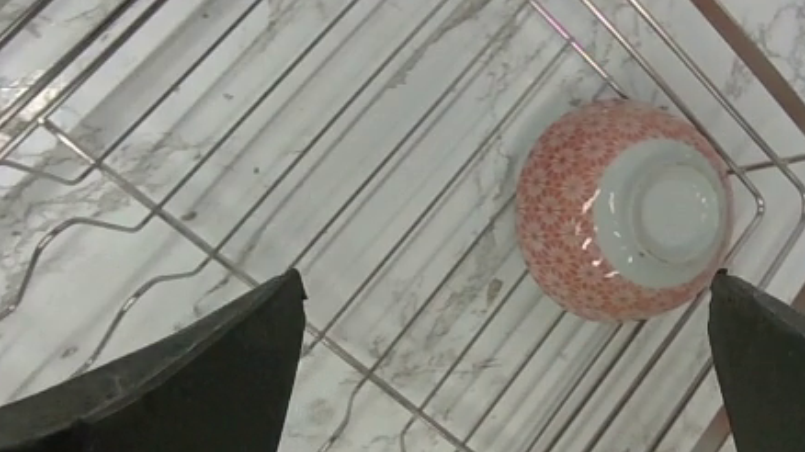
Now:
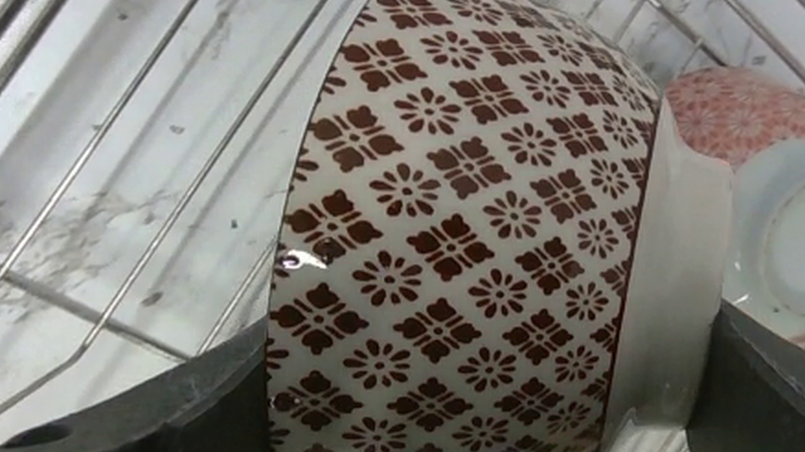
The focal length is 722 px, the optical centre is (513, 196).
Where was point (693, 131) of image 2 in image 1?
[591, 128]
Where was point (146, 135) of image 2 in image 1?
[206, 97]
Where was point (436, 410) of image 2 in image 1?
on the gripper
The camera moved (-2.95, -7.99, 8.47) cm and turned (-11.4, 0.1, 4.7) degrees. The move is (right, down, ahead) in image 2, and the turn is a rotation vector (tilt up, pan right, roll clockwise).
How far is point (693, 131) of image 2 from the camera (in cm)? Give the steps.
Match in image 1: (591, 128)
Lens distortion: small
Without the rotation = (591, 128) rotated by (11.4, -0.1, -4.7) degrees = (581, -28)
Disparity in y = -28 - 131 = -159 px
Pixels from centre = -28 - 196 = -224 px
Depth = (focal length * move down - pixels from centre * move ahead) / disparity = (722 * (-7.99) - (-224) * 8.47) / (-159) = (-5768.78 - (-1897.28)) / (-159) = -3871.5 / (-159) = 24.3 cm
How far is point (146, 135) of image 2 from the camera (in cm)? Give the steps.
Match in image 1: (206, 97)
Lens distortion: small
Without the rotation = (206, 97) rotated by (11.4, -0.1, -4.7) degrees = (177, -28)
Disparity in y = -28 - 135 = -163 px
Pixels from centre = -28 - 196 = -224 px
Depth = (focal length * move down - pixels from centre * move ahead) / disparity = (722 * (-7.99) - (-224) * 8.47) / (-163) = (-5768.78 - (-1897.28)) / (-163) = -3871.5 / (-163) = 23.8 cm
